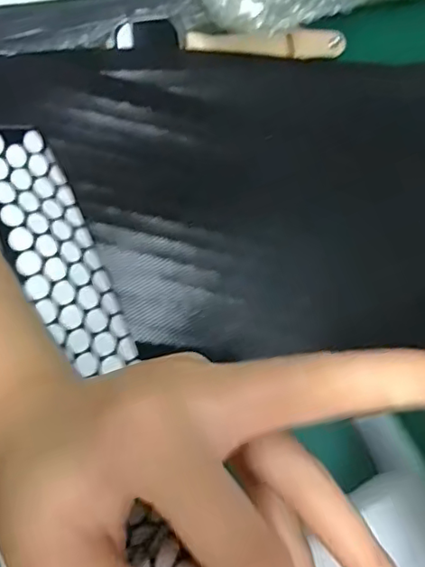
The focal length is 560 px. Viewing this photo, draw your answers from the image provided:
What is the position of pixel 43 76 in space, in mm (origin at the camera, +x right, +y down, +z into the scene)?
(-90, -111, 285)

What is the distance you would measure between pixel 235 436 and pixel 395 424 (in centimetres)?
11.4

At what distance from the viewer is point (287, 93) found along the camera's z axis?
30.3 cm

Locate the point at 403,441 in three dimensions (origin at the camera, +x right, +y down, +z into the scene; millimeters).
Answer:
(71, 58, 224)

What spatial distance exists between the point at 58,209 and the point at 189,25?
0.443ft

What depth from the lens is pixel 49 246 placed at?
0.774ft

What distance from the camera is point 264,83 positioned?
30.0 cm

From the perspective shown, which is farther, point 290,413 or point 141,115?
point 141,115

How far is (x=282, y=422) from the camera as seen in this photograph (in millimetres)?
134

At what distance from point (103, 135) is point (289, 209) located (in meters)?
0.115

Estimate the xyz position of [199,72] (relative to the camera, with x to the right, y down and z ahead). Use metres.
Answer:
(-0.008, -0.114, 0.294)

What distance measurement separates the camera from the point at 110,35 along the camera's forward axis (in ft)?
0.964

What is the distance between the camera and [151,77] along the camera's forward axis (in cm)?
28.9

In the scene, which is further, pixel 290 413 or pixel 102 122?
pixel 102 122

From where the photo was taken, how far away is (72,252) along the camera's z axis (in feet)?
0.796

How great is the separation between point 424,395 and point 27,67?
0.254 m

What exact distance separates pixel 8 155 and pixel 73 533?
0.530 ft

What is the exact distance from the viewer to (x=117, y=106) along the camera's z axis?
292 mm

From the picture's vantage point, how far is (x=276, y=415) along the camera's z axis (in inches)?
5.24

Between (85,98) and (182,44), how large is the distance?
6.0 cm

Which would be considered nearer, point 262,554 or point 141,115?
point 262,554
